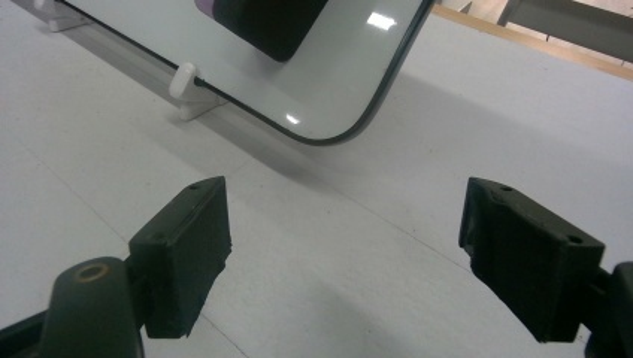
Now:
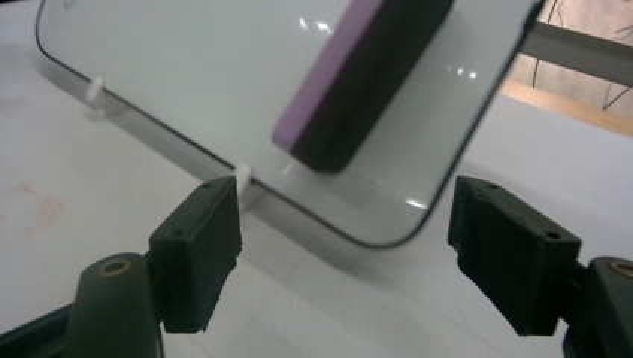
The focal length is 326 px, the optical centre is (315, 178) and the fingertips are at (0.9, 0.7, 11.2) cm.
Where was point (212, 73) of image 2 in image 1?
out of view
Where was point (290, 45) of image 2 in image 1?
out of view
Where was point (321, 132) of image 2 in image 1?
out of view
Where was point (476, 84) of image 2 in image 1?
out of view
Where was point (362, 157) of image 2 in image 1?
[309, 43]
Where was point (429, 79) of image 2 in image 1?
out of view
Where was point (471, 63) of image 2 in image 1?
out of view
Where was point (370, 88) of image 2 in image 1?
out of view
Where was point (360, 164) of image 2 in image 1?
[308, 48]
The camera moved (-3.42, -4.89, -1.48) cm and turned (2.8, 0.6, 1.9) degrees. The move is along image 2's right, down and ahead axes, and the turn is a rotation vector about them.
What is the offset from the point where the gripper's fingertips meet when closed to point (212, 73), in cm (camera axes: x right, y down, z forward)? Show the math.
Same point in image 1: out of view, so can't triangulate
Estimated depth ≈ 22.7 cm
Right of the camera = (x − centre x) × depth / focal length = (212 − 315) × 22.7 / 326 = -7.2 cm
Down from the camera = (y − centre y) × depth / focal length = (73 − 178) × 22.7 / 326 = -7.3 cm
Offset = (right, down, depth) − fingertips = (-7.2, -7.3, 22.7) − (0.9, 0.7, 11.2) = (-8.1, -8.0, 11.5) cm
Would closing now pinch that exact spot? no
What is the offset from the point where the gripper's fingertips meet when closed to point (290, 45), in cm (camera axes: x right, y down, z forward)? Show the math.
Same point in image 1: out of view, so can't triangulate
Estimated depth ≈ 20.4 cm
Right of the camera = (x − centre x) × depth / focal length = (290 − 315) × 20.4 / 326 = -1.6 cm
Down from the camera = (y − centre y) × depth / focal length = (45 − 178) × 20.4 / 326 = -8.3 cm
Offset = (right, down, depth) − fingertips = (-1.6, -8.3, 20.4) − (0.9, 0.7, 11.2) = (-2.5, -9.0, 9.2) cm
Would closing now pinch that exact spot? no
